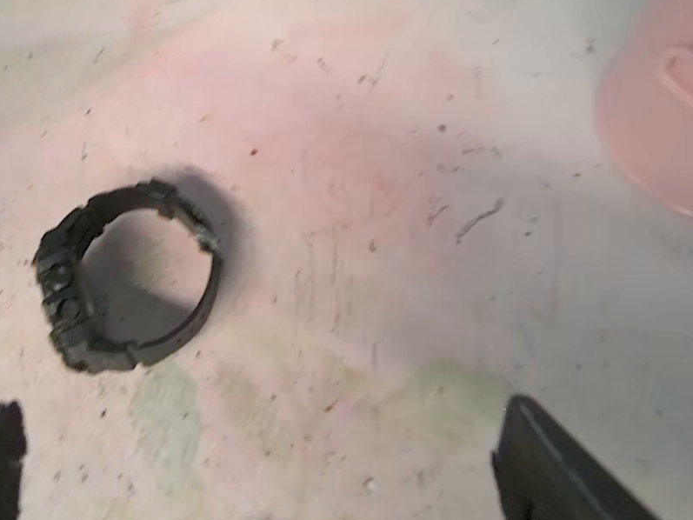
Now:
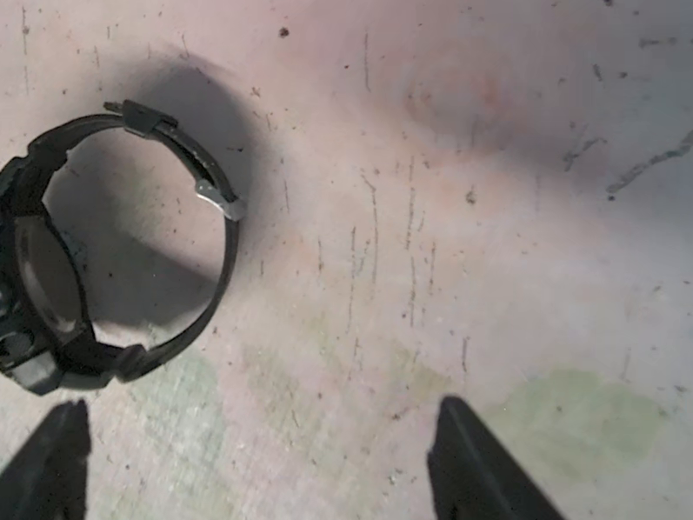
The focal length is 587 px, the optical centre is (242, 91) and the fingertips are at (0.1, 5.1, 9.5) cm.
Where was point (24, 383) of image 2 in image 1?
[68, 357]
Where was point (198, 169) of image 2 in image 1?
[195, 220]
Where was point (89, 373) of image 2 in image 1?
[110, 349]
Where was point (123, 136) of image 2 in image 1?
[144, 215]
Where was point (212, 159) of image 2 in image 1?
[205, 215]
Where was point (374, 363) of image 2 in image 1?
[312, 368]
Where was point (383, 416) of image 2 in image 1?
[319, 409]
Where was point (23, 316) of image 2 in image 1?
[76, 291]
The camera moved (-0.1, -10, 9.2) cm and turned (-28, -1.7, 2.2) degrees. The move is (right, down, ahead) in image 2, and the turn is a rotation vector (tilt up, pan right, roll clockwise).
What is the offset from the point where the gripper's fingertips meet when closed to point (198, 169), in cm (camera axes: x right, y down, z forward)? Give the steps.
Match in image 1: (195, 220)
Lens distortion: small
Without the rotation = (195, 220) rotated by (28, 1.7, -2.2) degrees = (212, -71)
Shift in y = -71 - 169 = -240 px
Pixels from centre = -71 - 91 = -162 px
Depth = (focal length × move down - pixels from centre × move ahead) / shift = (587 × (-10) - (-162) × 9.2) / (-240) = (-5870 - (-1490.4)) / (-240) = -4379.6 / (-240) = 18.2 cm
Right of the camera = (x - centre x) × depth / focal length = (198 - 242) × 18.2 / 587 = -1.4 cm
Down from the camera = (y - centre y) × depth / focal length = (169 - 91) × 18.2 / 587 = 2.4 cm
Offset = (right, down, depth) - fingertips = (-1.4, 2.4, 18.2) - (0.1, 5.1, 9.5) = (-1.5, -2.7, 8.7) cm
Would closing now pinch that exact spot? no
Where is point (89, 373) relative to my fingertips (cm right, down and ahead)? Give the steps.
Match in image 1: (110, 349)
Lens distortion: small
Without the rotation = (110, 349) rotated by (28, 1.7, -2.2) degrees = (142, 51)
Shift in y = 51 - 373 = -322 px
Pixels from centre = 51 - 91 = -40 px
Depth = (focal length × move down - pixels from centre × move ahead) / shift = (587 × (-10) - (-40) × 9.2) / (-322) = (-5870 - (-368)) / (-322) = -5502 / (-322) = 17.1 cm
Right of the camera ≈ -4.5 cm
Down from the camera ≈ 7.7 cm
Offset = (right, down, depth) - fingertips = (-4.5, 7.7, 17.1) - (0.1, 5.1, 9.5) = (-4.6, 2.6, 7.6) cm
Would closing now pinch that exact spot? no
